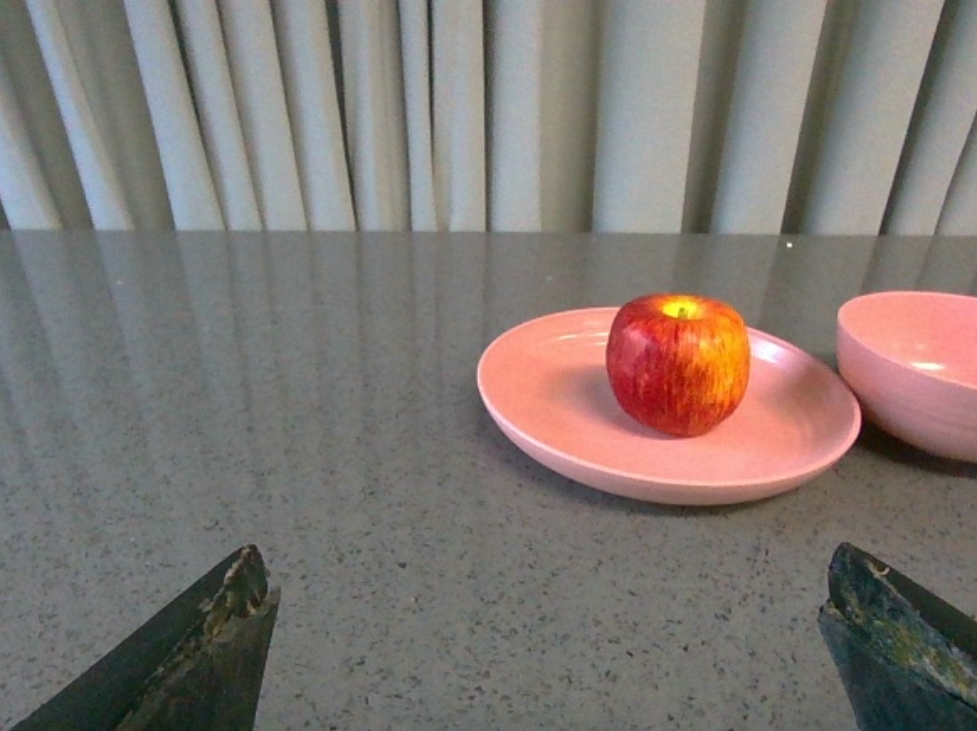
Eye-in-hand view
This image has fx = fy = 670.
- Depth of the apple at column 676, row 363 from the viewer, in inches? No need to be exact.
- 12 inches
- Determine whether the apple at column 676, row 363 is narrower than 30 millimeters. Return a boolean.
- false
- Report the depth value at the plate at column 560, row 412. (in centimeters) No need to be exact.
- 37 centimeters
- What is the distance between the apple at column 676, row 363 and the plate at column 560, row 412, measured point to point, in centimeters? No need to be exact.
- 8 centimeters
